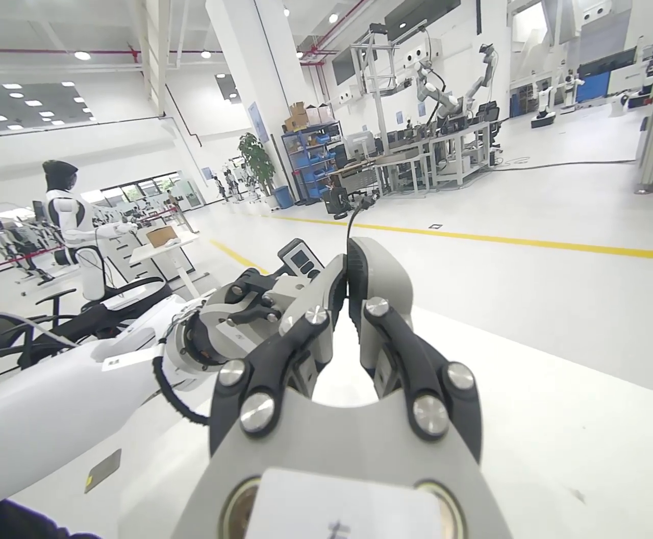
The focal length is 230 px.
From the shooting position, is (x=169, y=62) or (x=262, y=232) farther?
(x=169, y=62)

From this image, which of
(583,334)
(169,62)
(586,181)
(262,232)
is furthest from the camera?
(169,62)

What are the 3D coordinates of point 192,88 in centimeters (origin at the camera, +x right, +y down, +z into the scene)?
(-435.9, -463.4, 642.8)

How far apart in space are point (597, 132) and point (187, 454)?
6.953m

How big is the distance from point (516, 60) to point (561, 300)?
7670 millimetres

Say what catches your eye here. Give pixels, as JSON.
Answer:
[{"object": "zip tie", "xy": [349, 234]}]

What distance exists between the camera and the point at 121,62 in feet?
19.742

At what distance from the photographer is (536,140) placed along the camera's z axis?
5151mm

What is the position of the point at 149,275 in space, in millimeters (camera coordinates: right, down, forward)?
(-2592, 303, 2995)

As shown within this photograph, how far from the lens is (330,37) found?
7246mm

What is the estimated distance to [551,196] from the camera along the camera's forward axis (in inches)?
99.39

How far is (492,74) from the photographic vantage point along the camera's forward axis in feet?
11.766

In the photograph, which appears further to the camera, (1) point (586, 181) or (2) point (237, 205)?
(2) point (237, 205)

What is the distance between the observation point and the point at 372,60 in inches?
145.92

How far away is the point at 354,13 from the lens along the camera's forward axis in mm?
6971

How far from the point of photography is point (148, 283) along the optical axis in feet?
8.204

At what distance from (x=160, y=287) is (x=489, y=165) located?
540.2 centimetres

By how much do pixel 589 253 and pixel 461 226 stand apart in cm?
104.6
